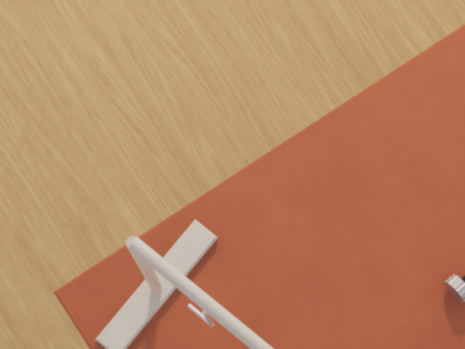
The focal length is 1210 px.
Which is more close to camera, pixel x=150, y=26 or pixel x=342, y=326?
pixel x=342, y=326
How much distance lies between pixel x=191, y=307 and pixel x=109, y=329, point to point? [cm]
approx. 15 cm
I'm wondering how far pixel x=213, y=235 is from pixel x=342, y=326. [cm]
approx. 16 cm
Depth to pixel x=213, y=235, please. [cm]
approx. 126 cm
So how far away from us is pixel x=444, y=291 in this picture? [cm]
approx. 126 cm
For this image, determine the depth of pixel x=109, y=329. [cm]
approx. 124 cm
